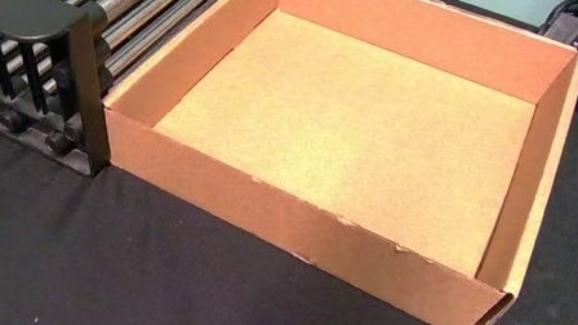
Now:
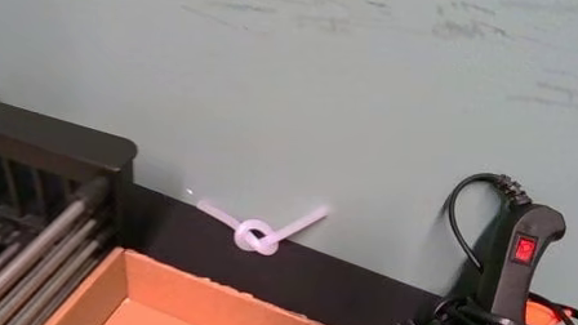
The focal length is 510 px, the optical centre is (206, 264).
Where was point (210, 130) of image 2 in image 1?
out of view
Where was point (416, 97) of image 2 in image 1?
out of view
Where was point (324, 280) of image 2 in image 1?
hidden
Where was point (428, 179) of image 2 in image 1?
out of view
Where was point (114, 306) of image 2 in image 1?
[267, 11]
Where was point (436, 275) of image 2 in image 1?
[555, 4]
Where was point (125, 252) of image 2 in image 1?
out of view
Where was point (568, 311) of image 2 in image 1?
out of view
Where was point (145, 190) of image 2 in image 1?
out of view
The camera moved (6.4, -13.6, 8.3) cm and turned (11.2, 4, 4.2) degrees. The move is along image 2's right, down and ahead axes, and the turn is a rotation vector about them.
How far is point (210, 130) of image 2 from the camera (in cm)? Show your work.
In image 1: out of view, so can't triangulate
Depth ≈ 34.6 cm
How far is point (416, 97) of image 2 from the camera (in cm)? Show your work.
In image 1: out of view, so can't triangulate
Depth ≈ 26.6 cm
